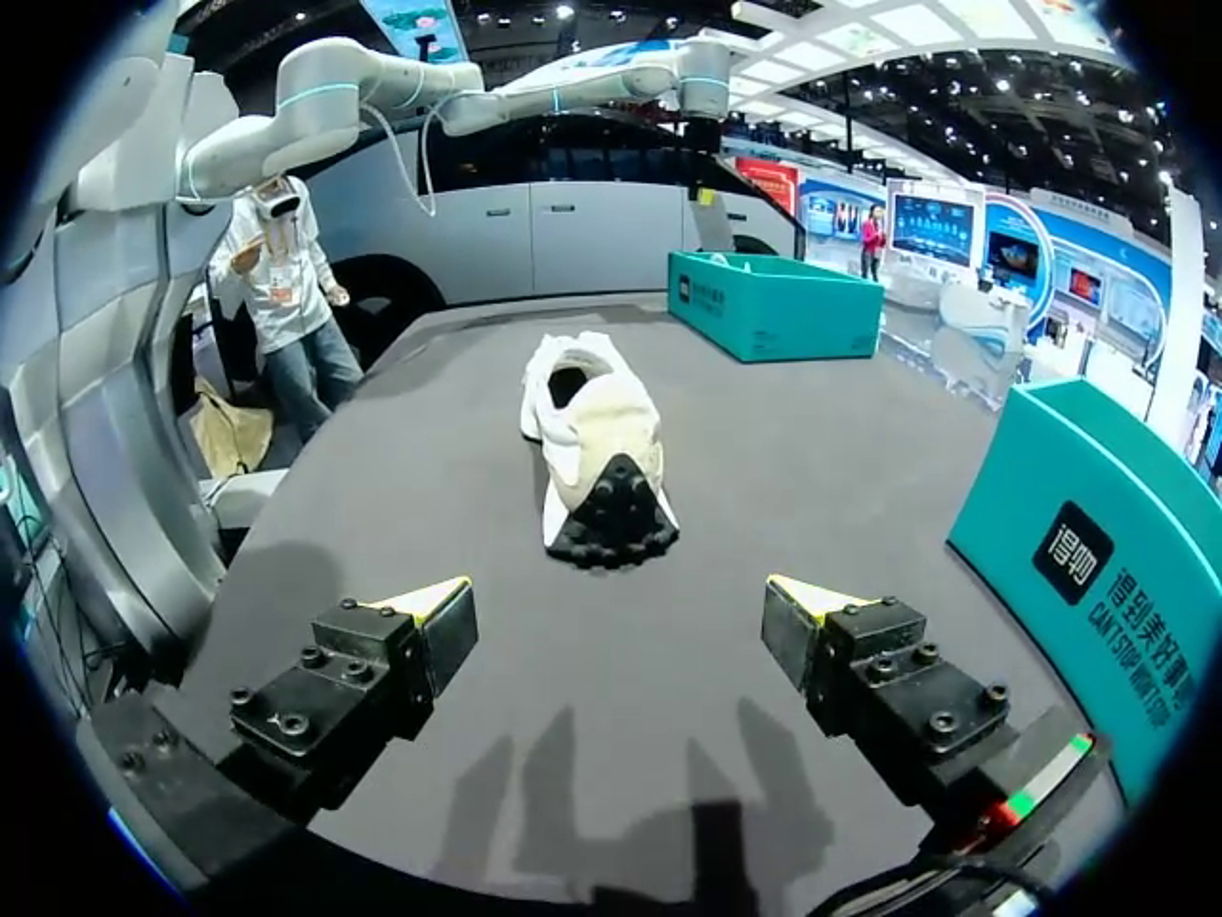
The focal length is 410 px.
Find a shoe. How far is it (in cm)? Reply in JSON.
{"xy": [598, 449], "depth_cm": 22.2}
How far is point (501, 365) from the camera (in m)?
0.599
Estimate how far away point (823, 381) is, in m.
0.537
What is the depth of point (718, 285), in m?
0.628
